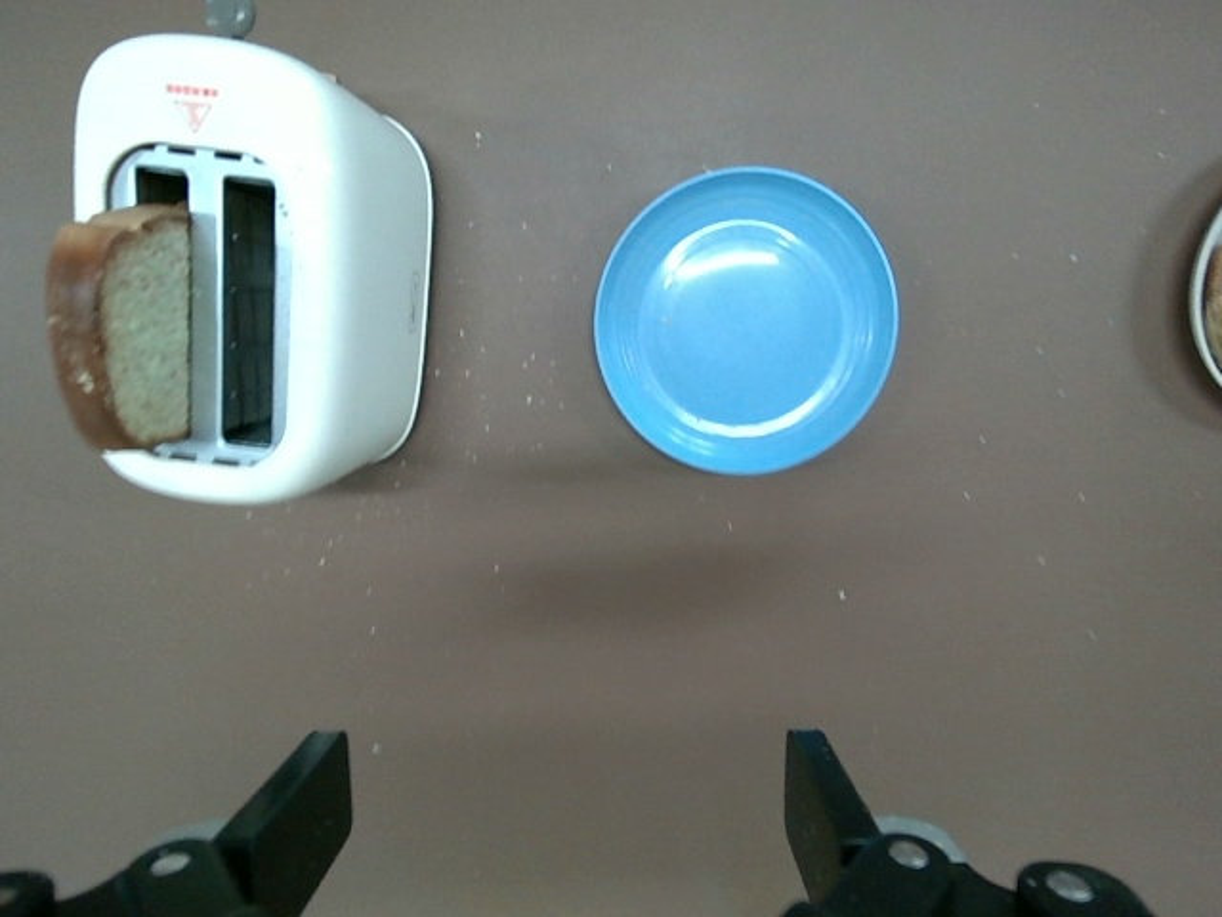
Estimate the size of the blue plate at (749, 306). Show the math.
Real span: about 19.8 cm
Edge pixels: (594, 320), (898, 320)
Span in the image = 898 - 594 = 304 px
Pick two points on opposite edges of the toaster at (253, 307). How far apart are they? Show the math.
Real span: about 21.6 cm
Edge pixels: (253, 44), (253, 503)
Span in the image = 503 - 44 = 459 px
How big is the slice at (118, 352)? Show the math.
Real span: about 10.1 cm
Edge pixels: (118, 211), (118, 447)
Span in the image = 447 - 211 = 236 px
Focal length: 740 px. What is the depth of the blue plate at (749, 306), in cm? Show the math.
Distance from the camera = focal length * real span / span in the image = 740 * 19.8 / 304 = 48.2 cm
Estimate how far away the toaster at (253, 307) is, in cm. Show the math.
Distance from the camera = focal length * real span / span in the image = 740 * 21.6 / 459 = 34.8 cm
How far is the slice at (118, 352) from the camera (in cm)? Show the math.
Distance from the camera = focal length * real span / span in the image = 740 * 10.1 / 236 = 31.7 cm
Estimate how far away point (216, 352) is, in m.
0.364
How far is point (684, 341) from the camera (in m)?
0.505
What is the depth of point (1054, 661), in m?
0.556
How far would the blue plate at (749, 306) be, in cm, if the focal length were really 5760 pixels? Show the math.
Distance from the camera = focal length * real span / span in the image = 5760 * 19.8 / 304 = 375.2 cm
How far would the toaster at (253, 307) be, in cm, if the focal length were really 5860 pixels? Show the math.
Distance from the camera = focal length * real span / span in the image = 5860 * 21.6 / 459 = 275.8 cm
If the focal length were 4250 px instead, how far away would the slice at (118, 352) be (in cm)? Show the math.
Distance from the camera = focal length * real span / span in the image = 4250 * 10.1 / 236 = 181.9 cm
